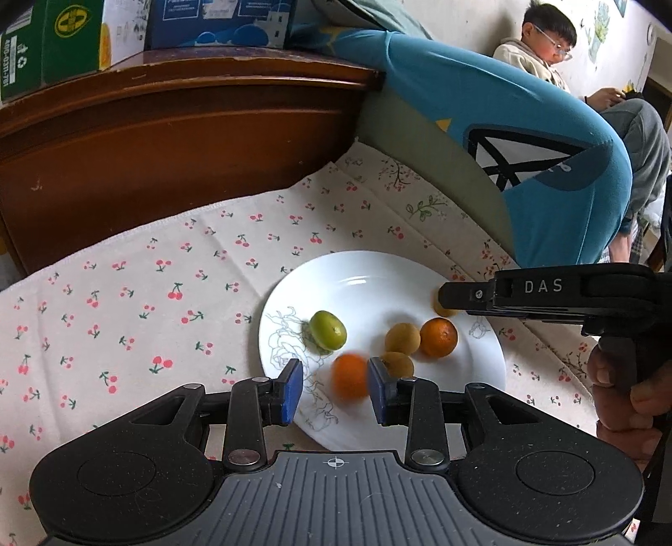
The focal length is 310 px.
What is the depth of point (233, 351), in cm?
21.4
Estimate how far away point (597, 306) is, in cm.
9.6
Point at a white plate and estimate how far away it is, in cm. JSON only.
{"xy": [372, 290], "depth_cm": 28.1}
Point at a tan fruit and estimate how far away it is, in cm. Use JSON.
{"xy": [402, 338], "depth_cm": 22.4}
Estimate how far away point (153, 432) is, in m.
0.06
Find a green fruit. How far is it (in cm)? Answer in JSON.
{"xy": [327, 330], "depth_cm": 21.9}
